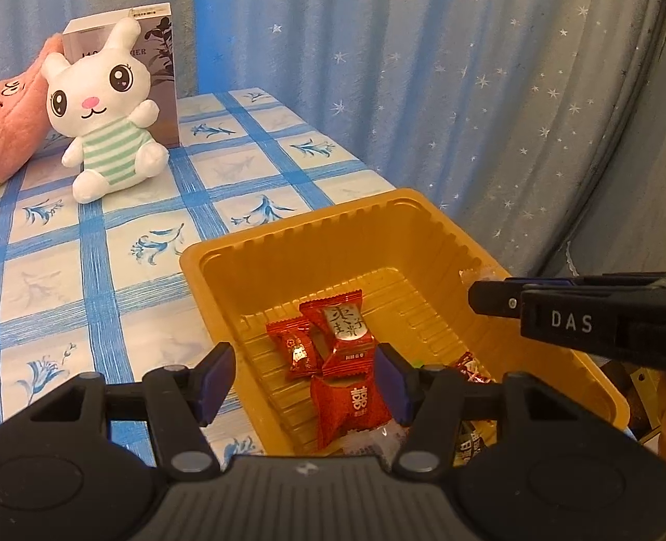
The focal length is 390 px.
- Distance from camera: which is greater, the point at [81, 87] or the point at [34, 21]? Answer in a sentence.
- The point at [34, 21] is further.
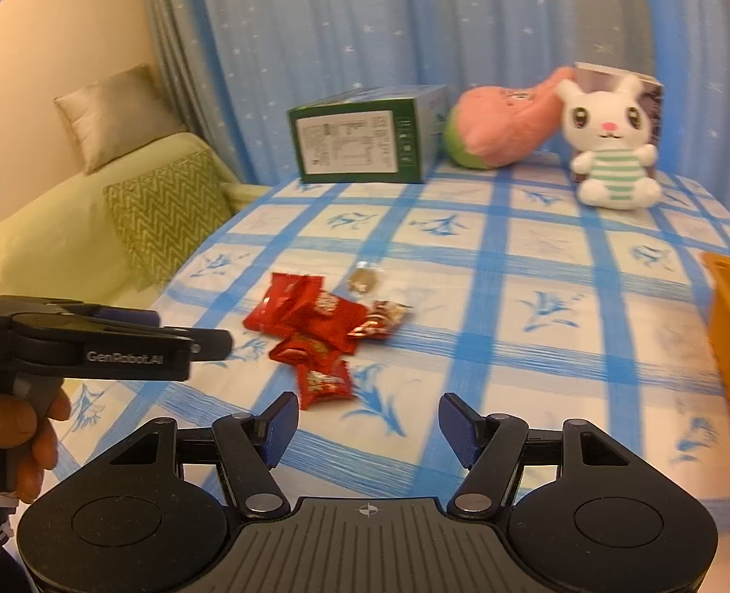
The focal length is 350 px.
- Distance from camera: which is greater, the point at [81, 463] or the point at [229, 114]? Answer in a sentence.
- The point at [229, 114] is further.
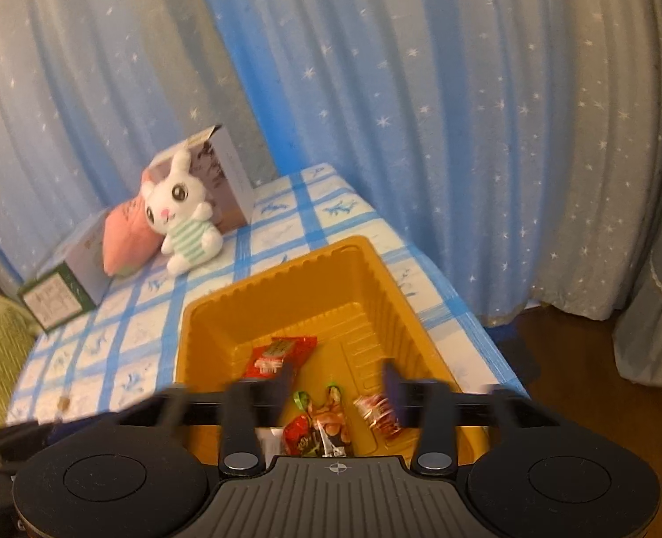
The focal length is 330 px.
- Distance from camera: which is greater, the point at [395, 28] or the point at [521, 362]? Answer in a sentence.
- The point at [521, 362] is further.
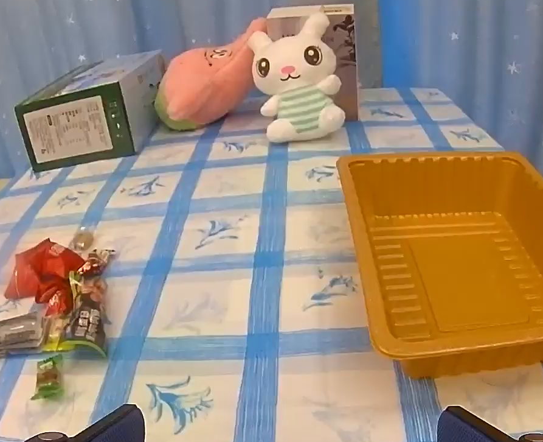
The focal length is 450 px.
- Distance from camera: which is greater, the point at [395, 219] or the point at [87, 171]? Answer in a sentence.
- The point at [87, 171] is further.
